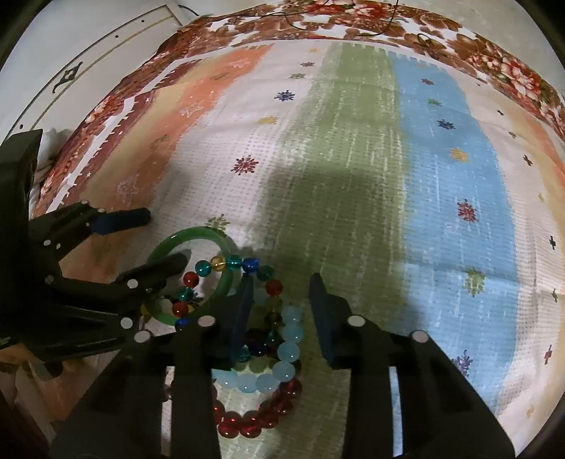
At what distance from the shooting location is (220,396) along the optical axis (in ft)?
0.322

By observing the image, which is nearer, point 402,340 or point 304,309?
point 402,340

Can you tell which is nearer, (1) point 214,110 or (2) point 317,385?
(2) point 317,385

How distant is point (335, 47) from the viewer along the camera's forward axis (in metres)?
0.283

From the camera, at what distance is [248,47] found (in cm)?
34.2

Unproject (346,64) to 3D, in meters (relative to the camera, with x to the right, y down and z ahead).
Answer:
(0.096, -0.243, 0.244)

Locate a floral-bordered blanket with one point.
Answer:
(317, 25)

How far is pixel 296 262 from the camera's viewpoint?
0.132 m

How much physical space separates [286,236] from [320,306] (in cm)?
6.0

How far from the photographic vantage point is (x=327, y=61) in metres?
0.254

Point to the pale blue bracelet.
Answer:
(286, 357)

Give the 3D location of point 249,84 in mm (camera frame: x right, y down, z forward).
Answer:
(-45, -196, 247)

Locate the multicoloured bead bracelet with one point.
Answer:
[247, 265]

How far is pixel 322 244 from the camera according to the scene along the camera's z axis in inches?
5.30

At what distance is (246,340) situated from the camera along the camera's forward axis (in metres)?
0.105

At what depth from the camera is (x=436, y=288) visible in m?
0.107

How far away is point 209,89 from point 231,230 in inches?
9.81

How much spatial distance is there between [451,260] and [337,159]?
117mm

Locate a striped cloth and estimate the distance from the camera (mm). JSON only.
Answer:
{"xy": [353, 148], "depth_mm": 167}

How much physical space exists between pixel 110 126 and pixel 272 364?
0.499 meters

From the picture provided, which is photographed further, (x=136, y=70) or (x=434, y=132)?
(x=136, y=70)
